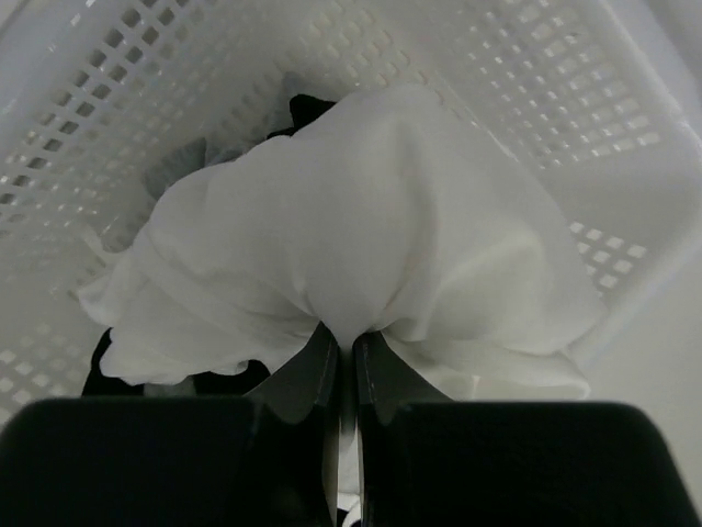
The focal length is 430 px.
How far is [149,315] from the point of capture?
0.177 metres

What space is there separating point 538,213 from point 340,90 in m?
0.158

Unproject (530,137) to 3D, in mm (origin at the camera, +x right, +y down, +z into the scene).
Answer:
(111, -83, 269)

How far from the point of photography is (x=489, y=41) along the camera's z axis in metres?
0.232

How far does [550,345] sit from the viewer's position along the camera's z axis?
157 mm

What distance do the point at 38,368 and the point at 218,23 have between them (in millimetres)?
208

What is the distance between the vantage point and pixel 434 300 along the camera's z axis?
0.134 m

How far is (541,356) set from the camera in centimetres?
15.8

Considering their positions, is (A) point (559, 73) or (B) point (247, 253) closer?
(B) point (247, 253)

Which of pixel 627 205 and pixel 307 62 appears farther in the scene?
pixel 307 62

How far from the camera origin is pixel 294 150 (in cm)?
15.0

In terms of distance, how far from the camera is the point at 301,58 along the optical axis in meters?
0.256

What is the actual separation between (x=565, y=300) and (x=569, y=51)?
0.127 meters

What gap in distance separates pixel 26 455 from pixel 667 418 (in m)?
0.456

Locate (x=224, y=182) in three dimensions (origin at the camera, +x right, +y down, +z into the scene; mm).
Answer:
(-48, -32, 160)

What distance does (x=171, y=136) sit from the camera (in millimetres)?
248

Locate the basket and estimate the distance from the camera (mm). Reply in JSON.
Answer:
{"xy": [614, 100], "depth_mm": 206}
